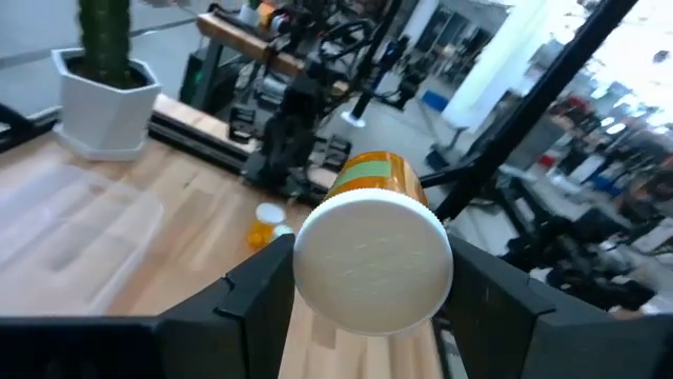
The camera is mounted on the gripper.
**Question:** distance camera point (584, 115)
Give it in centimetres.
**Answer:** 461.1

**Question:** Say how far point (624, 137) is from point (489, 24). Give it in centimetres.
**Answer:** 230.9

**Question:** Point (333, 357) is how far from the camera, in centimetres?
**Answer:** 47.4

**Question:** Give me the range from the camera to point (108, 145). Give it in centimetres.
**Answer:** 54.8

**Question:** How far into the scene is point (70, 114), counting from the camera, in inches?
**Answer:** 20.0

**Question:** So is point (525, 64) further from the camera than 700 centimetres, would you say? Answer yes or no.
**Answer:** no

